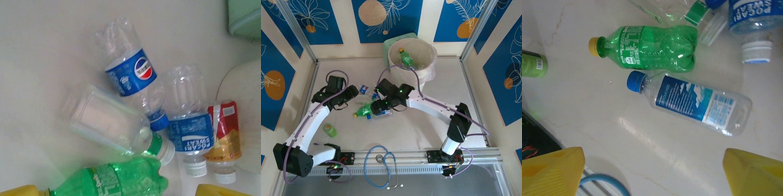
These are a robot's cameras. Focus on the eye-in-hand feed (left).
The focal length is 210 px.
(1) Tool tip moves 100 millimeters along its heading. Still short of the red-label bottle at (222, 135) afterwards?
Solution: yes
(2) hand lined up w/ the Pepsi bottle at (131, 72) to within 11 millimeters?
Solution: no
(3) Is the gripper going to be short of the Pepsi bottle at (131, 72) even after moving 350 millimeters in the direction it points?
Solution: no
